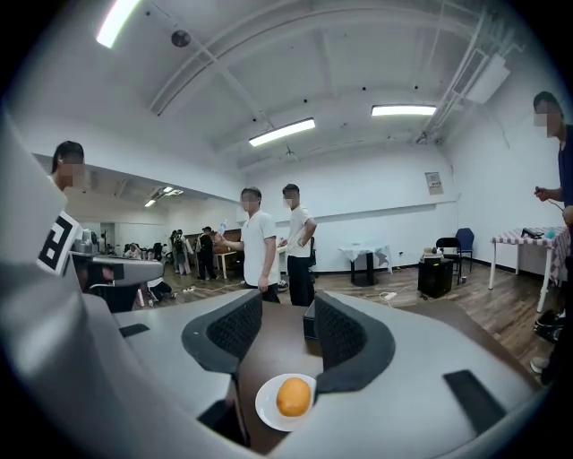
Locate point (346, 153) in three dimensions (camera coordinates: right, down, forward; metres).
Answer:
(1.579, -1.921, 3.228)

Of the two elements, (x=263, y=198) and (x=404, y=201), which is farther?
(x=263, y=198)

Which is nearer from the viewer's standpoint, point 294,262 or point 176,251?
point 294,262

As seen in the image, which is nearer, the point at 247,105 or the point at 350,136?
the point at 247,105

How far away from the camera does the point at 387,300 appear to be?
1.649 m

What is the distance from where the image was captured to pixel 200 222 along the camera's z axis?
516.7cm

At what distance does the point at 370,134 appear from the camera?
268.5cm

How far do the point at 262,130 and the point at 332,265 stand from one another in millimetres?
3782

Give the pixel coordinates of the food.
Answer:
[294,396]

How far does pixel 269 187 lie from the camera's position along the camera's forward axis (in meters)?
4.064

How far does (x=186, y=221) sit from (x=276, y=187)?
15.871 ft

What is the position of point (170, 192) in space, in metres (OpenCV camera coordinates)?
(-4.284, -1.215, 3.988)

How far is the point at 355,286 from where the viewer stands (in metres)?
2.395

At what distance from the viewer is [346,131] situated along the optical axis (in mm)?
2790

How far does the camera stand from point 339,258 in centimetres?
334.6

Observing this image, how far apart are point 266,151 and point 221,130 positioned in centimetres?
131.8

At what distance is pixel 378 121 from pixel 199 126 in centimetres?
409.1

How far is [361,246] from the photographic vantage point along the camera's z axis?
2678mm
